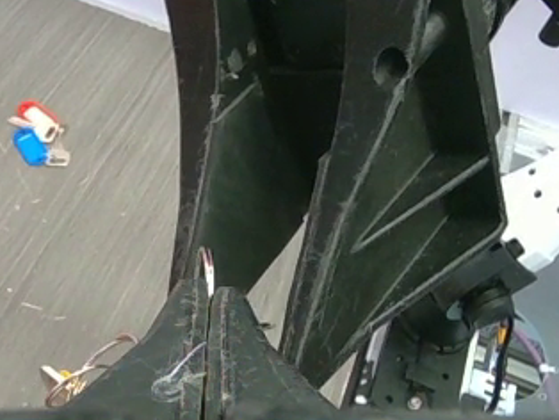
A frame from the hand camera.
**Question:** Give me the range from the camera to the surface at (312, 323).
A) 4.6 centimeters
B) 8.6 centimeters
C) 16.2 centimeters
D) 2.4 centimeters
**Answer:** C) 16.2 centimeters

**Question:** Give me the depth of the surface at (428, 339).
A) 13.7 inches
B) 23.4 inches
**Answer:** B) 23.4 inches

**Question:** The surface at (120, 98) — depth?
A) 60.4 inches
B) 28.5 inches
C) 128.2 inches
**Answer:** B) 28.5 inches

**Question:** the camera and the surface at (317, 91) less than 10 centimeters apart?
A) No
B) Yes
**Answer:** A) No

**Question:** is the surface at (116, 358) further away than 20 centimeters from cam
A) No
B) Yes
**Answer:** B) Yes

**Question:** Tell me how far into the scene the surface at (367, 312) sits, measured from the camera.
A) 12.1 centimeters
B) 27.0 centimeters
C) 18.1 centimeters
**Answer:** C) 18.1 centimeters

